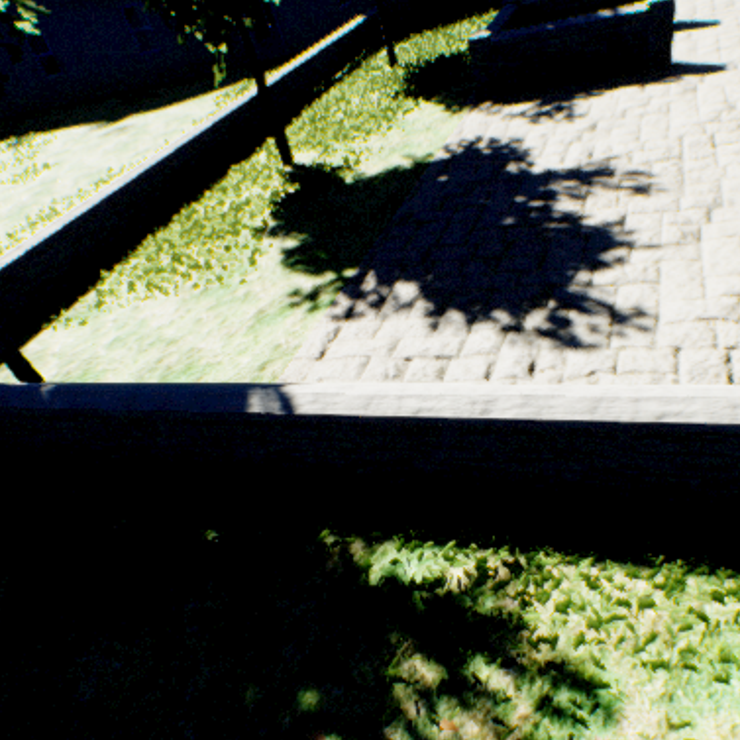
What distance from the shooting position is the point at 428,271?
7.63 m

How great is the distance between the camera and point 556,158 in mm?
9490

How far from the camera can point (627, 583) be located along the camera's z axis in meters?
3.59

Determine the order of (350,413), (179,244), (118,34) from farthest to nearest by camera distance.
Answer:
(118,34)
(179,244)
(350,413)

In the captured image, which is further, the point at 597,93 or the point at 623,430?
the point at 597,93

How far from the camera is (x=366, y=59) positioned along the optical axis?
19.2 m

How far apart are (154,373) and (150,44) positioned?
34699 mm

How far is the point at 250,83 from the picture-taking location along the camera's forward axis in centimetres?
2103

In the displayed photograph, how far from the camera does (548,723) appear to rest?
306cm

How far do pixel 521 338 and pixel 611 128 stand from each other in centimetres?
559

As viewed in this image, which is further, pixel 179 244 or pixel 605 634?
pixel 179 244

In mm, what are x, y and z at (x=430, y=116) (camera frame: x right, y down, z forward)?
(1254, -4866, 12991)

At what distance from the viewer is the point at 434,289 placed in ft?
23.8

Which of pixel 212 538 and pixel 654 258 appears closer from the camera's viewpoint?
pixel 212 538

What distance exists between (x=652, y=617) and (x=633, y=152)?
7366 mm

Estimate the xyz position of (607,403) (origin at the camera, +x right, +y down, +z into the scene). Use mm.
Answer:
(1456, 216, 3739)

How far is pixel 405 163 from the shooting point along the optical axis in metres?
11.1

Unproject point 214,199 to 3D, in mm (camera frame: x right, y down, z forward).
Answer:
(-2766, -3013, 12151)

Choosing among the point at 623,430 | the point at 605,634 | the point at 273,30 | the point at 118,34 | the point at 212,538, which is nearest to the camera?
the point at 605,634

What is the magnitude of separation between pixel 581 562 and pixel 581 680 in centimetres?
84

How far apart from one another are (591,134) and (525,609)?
27.5 ft

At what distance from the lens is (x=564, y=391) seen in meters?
3.90

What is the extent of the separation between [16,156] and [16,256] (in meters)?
14.2
